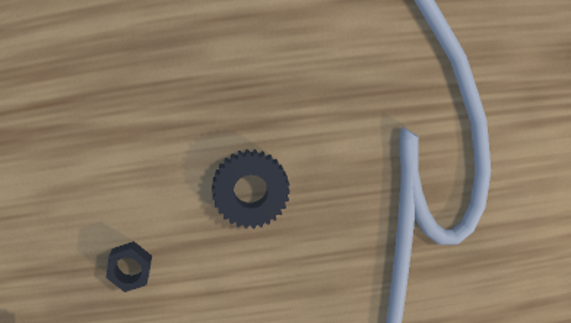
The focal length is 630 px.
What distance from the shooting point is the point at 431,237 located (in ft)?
0.80

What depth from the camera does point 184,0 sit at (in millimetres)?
220

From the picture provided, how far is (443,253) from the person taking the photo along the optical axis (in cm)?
25.1

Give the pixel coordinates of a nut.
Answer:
(123, 278)

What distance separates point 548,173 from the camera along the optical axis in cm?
24.8

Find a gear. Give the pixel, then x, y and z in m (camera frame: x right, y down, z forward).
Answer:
[257,208], at (-0.010, 0.017, 0.231)

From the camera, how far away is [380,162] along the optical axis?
9.46 inches
